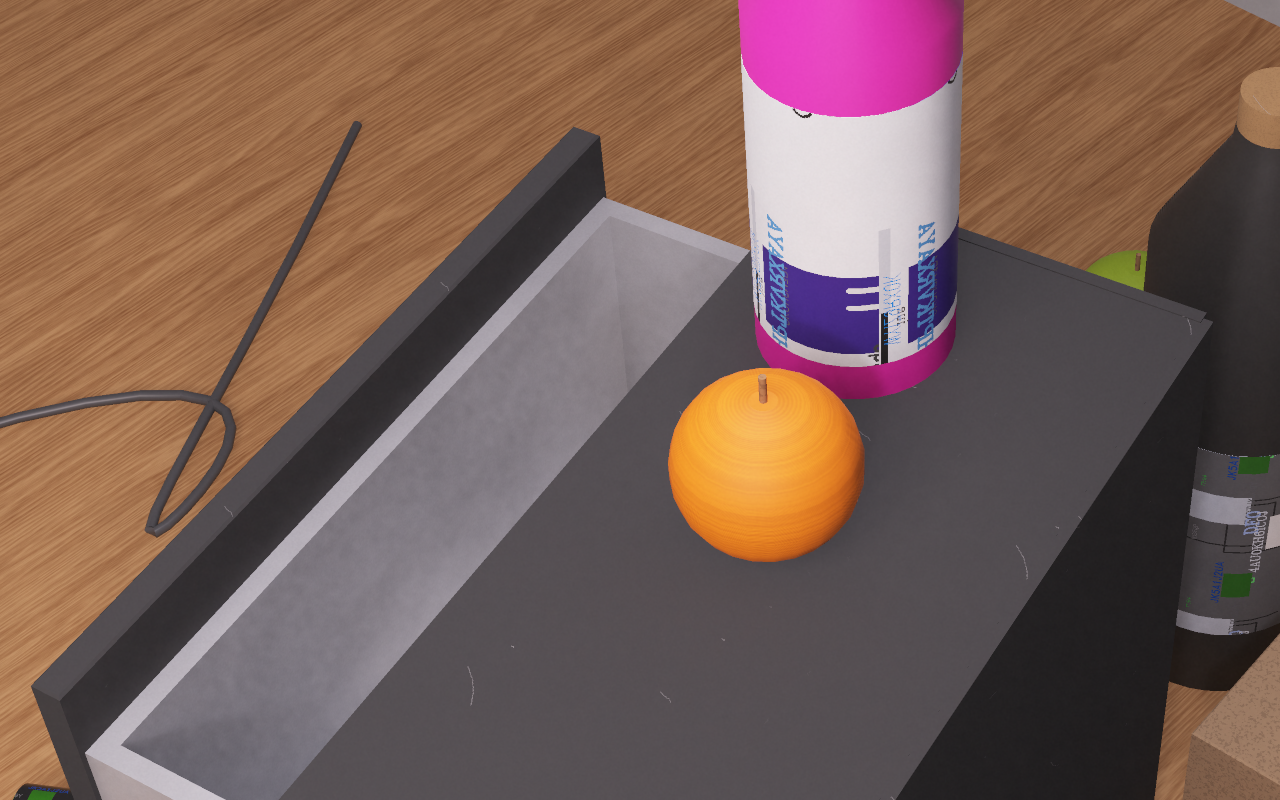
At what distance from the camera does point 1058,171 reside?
142.0 centimetres

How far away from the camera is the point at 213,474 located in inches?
50.92

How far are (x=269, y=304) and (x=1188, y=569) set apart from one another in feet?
1.75

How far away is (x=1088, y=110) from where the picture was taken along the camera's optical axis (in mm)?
1456

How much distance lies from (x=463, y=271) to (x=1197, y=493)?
351 mm

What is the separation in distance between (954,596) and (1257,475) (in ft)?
1.06

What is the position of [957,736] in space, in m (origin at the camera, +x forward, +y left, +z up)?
(0.758, -0.095, -0.100)

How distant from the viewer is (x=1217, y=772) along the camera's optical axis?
41.55 inches

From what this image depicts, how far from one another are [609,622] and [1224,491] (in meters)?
0.39

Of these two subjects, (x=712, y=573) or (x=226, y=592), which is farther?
(x=226, y=592)

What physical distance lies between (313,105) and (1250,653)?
661 millimetres

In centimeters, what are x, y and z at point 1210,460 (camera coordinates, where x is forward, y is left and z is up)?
(105.7, -23.7, -2.5)

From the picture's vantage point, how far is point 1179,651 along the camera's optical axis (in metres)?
1.15

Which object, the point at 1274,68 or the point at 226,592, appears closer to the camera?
the point at 226,592

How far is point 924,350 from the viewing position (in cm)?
83.3

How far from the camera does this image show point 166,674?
825mm

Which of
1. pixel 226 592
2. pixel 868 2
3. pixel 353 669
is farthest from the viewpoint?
pixel 353 669

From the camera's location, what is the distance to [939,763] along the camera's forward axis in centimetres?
75.2

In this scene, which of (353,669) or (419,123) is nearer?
(353,669)

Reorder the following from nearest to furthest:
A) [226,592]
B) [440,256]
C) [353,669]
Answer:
[226,592] → [353,669] → [440,256]

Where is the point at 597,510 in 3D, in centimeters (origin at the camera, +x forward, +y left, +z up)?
(81.2, 1.4, -3.5)

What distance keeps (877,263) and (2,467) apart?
661 millimetres

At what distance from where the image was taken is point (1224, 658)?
44.97 inches
